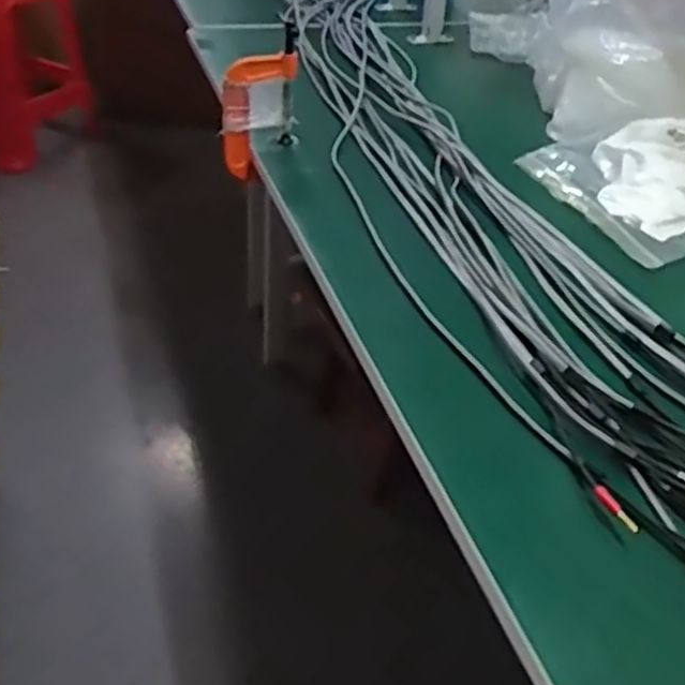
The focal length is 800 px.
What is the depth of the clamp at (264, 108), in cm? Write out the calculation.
Edge pixels: (289, 22), (242, 181)
Real span ≈ 22.2 cm
Apparent span = √((289 − 242)² + (181 − 22)²) = 166 px
Depth = focal length × real span / apparent span = 800 × 22.2 / 166 = 107.0 cm
